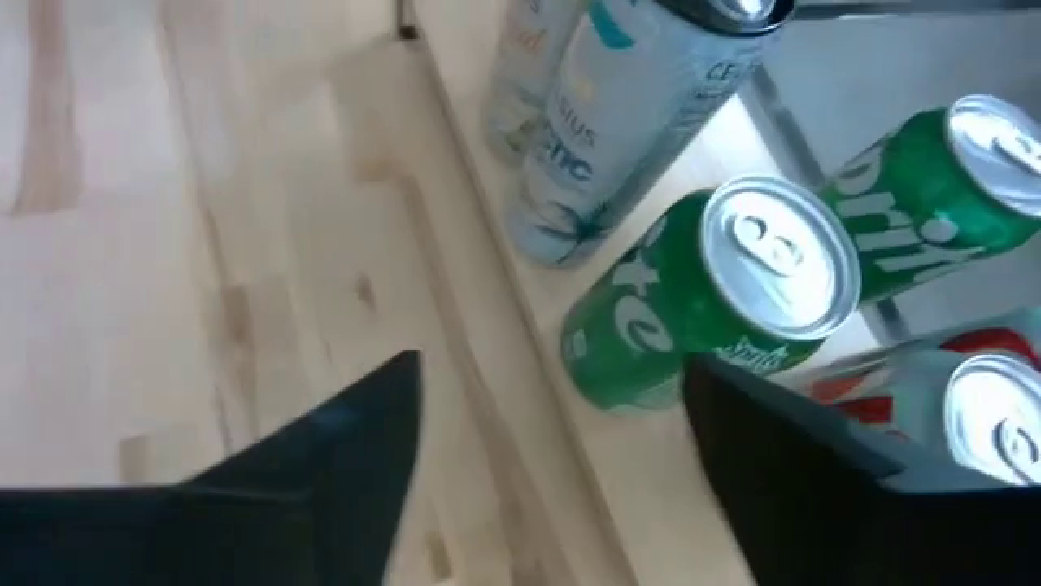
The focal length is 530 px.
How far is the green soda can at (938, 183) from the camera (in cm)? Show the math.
Actual span ≈ 6.2 cm
Edges: (913, 117), (968, 260)
Span in pixels = √((968 − 913)² + (260 − 117)²) = 153 px
Distance from the camera = focal length × actual span ÷ span in pixels = 530 × 6.2 ÷ 153 = 21.5 cm
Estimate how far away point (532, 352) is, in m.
0.31
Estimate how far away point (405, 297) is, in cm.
30.3
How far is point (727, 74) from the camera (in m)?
0.15
